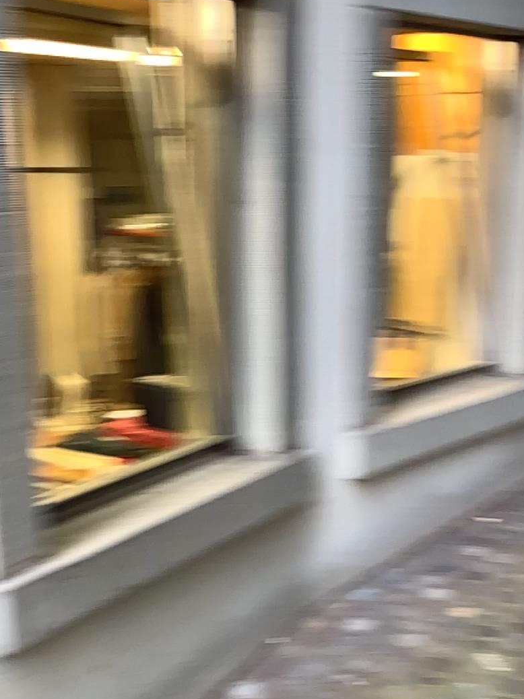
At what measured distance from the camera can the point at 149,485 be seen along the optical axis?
2.63 metres

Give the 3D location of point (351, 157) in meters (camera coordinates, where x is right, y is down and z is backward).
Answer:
(0.26, -0.56, -3.23)

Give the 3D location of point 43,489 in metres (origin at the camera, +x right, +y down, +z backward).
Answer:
(-0.51, 0.32, -2.46)

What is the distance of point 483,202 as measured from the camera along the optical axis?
392cm

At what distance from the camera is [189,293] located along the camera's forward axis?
2818 millimetres

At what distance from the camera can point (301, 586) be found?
10.4ft

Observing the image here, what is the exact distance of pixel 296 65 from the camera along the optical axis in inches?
116

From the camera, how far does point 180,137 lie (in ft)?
9.11

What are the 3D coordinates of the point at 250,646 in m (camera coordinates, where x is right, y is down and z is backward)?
(-0.03, 0.81, -2.88)

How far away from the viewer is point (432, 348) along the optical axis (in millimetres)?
4067

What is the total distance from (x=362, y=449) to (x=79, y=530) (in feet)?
4.20

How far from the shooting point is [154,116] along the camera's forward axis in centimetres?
284

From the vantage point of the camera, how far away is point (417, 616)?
3.01 meters
